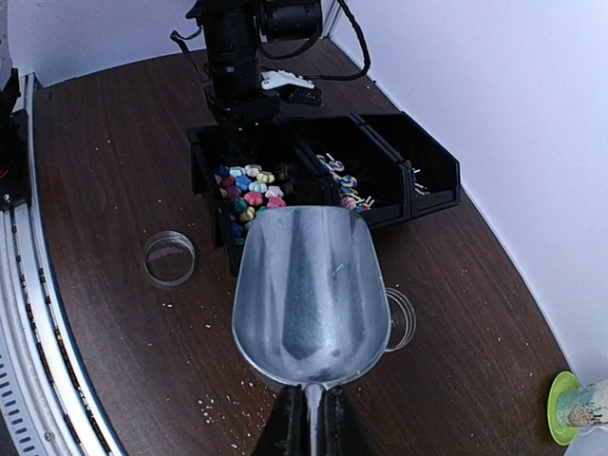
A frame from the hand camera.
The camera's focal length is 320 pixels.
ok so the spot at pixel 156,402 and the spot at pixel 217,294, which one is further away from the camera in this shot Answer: spot at pixel 217,294
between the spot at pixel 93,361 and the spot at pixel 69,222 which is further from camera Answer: spot at pixel 69,222
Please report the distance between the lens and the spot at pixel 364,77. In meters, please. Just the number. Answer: 0.702
